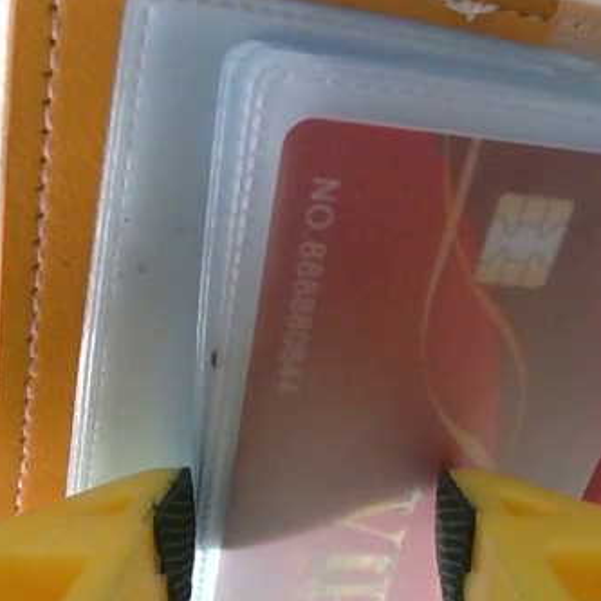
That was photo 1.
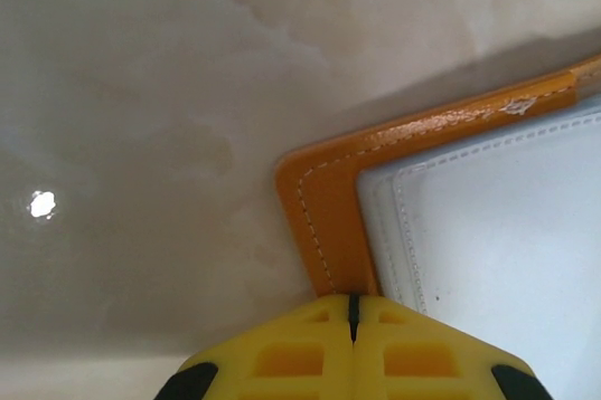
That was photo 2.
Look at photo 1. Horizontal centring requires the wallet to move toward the right.
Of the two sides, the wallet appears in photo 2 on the right.
